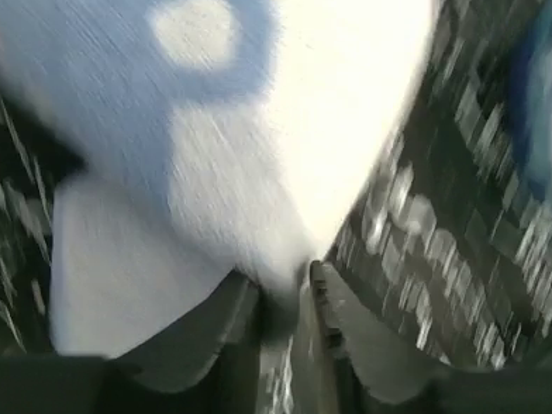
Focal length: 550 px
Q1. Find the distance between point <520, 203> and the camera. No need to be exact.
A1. 58 centimeters.

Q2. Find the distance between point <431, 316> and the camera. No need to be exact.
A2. 50 centimeters.

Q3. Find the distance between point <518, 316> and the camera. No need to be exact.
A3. 55 centimeters.

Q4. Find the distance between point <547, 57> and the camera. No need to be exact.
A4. 55 centimeters.

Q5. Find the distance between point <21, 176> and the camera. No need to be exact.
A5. 38 centimeters.

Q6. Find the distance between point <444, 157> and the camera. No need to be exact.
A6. 54 centimeters.

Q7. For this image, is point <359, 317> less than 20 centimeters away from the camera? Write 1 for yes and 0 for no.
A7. 1

